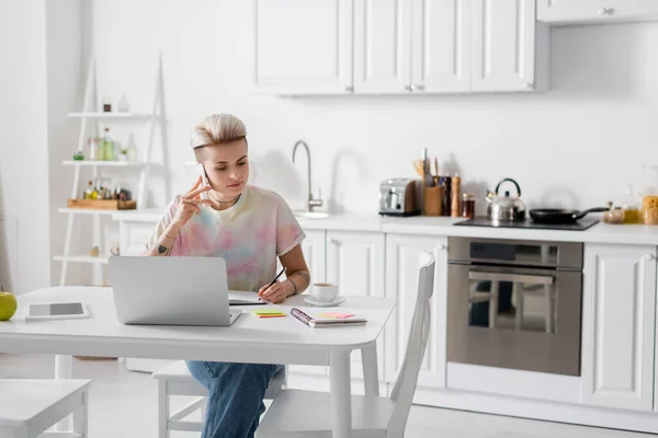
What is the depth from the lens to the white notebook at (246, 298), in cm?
280.1
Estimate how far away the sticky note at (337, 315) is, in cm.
249.0
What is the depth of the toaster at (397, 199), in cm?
464.5
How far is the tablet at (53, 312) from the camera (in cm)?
258.6
